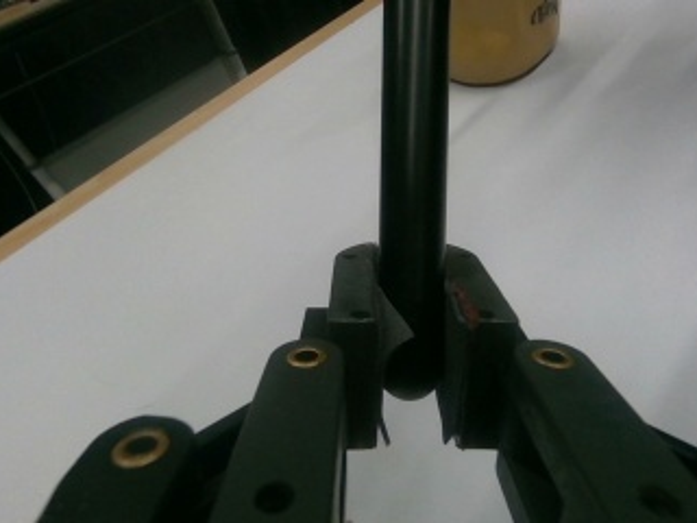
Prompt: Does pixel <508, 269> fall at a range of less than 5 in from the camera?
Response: no

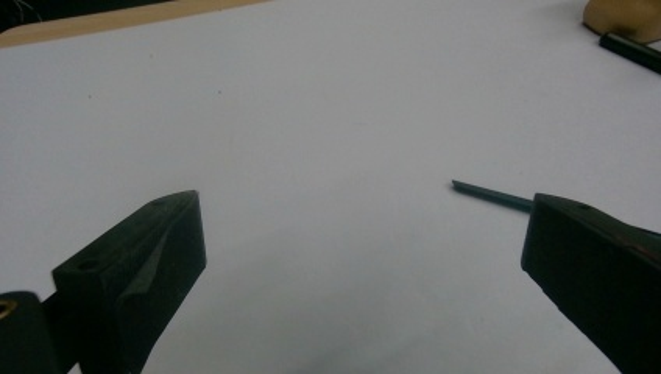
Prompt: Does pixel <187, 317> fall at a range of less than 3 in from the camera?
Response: no

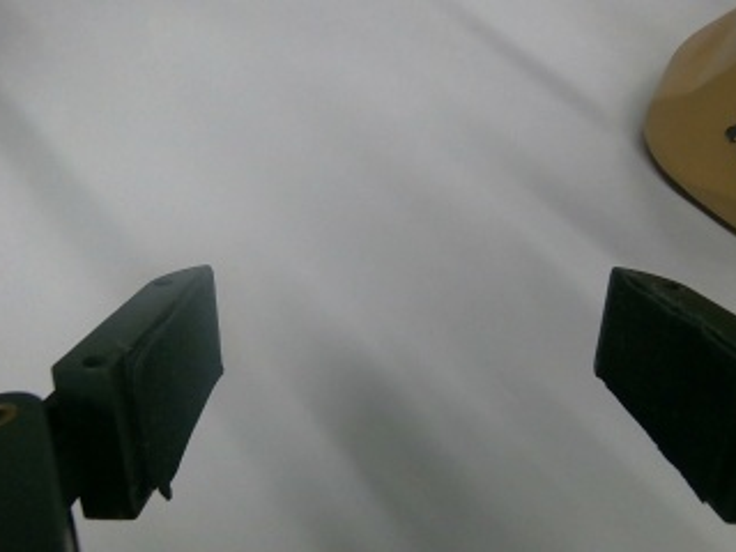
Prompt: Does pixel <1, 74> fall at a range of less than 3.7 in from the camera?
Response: no

